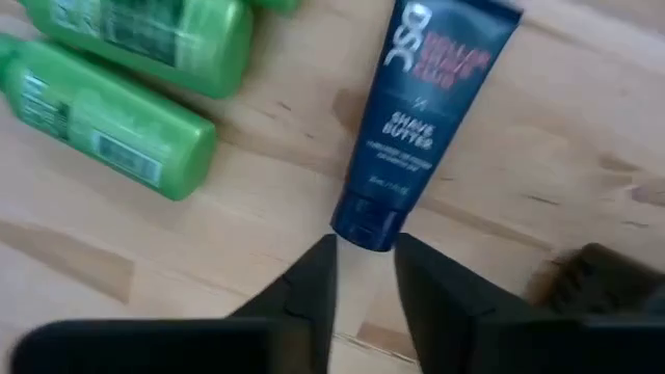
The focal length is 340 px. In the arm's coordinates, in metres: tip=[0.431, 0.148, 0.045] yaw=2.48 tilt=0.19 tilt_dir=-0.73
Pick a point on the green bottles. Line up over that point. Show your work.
Green bottles: at (113, 119)
Going straight down, the gripper lands at: (377, 222)
Gap right in the picture ≈ -0.103 m
Gap up in the picture ≈ 0.035 m
Picture right, in the arm's axes = (cos(yaw), sin(yaw)) = (cos(2.48), sin(2.48)) = (-0.789, 0.614)
Picture up, in the arm's axes = (-sin(yaw), cos(yaw)) = (-0.614, -0.789)
Move = gap right × picture right + gap up × picture up = -0.103 × (-0.789, 0.614) + 0.035 × (-0.614, -0.789) = (0.060, -0.091) m
Goal = tip + move = (0.431, 0.148) + (0.060, -0.091) = (0.491, 0.057) m
Distance to move = √(0.060² + (-0.091)²) = 0.109 m
Lined up before moving (within 0.02 m)? 0.109 ≥ 0.02, so no
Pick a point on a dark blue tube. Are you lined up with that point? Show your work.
Dark blue tube: at (426, 114)
Going straight down, the gripper lands at: (377, 222)
Gap right in the picture ≈ 0.015 m
Gap up in the picture ≈ 0.038 m
Picture right, in the arm's axes = (cos(yaw), sin(yaw)) = (cos(2.48), sin(2.48)) = (-0.789, 0.614)
Picture up, in the arm's axes = (-sin(yaw), cos(yaw)) = (-0.614, -0.789)
Move = gap right × picture right + gap up × picture up = 0.015 × (-0.789, 0.614) + 0.038 × (-0.614, -0.789) = (-0.035, -0.021) m
Goal = tip + move = (0.431, 0.148) + (-0.035, -0.021) = (0.396, 0.127) m
Distance to move = √((-0.035)² + (-0.021)²) = 0.041 m
Lined up (within 0.02 m)? 0.041 ≥ 0.02, so no
